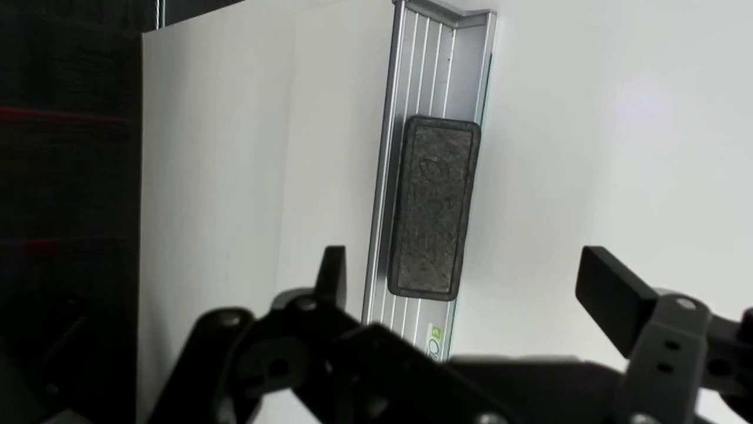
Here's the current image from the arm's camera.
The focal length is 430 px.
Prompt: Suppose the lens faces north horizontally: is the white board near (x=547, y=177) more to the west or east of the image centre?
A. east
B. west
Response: A

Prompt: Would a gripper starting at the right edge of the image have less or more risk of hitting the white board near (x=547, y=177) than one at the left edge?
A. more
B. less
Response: A

